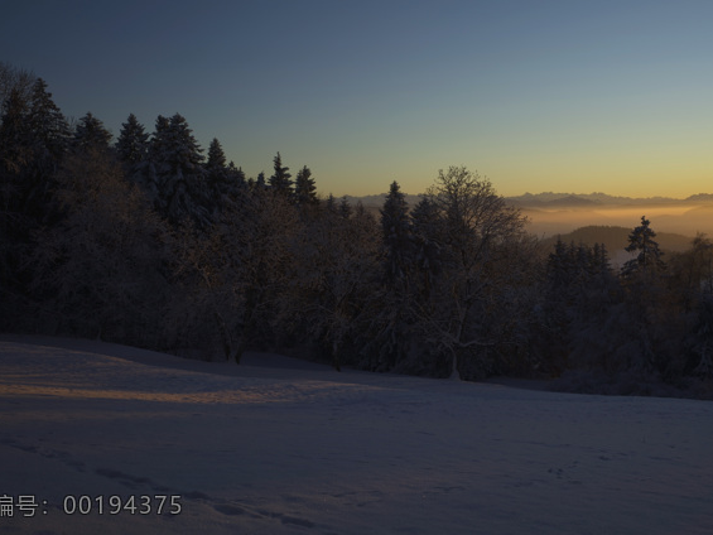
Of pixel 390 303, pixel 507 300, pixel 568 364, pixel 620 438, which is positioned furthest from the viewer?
pixel 568 364

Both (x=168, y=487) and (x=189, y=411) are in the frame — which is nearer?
(x=168, y=487)

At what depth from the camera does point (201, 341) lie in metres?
40.8

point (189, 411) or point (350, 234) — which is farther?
point (350, 234)

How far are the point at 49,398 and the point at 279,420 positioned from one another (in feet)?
16.0

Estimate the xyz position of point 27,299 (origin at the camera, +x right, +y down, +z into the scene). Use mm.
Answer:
(-20134, 2005, 40944)

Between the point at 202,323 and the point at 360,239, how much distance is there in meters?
10.3

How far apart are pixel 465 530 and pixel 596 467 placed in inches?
157

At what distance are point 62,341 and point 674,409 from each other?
1208 inches

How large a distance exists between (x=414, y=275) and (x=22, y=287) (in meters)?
25.5

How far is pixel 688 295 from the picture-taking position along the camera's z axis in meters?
44.8

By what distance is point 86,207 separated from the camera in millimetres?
34890

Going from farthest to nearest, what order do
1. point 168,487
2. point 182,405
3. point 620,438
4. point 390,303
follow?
point 390,303, point 182,405, point 620,438, point 168,487

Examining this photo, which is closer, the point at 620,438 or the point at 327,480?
the point at 327,480

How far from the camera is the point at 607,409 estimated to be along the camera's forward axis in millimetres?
15023

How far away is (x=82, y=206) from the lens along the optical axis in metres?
35.2

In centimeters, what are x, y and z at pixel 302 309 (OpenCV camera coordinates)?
(-272, 229, 3344)

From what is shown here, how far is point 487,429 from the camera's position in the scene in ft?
39.0

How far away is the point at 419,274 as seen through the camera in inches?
1581

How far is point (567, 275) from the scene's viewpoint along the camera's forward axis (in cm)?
6462

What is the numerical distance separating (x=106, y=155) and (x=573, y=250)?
53.0 metres

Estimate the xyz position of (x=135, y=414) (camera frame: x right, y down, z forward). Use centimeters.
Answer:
(-396, 271, 1180)

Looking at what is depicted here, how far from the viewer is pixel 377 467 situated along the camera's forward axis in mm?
8246
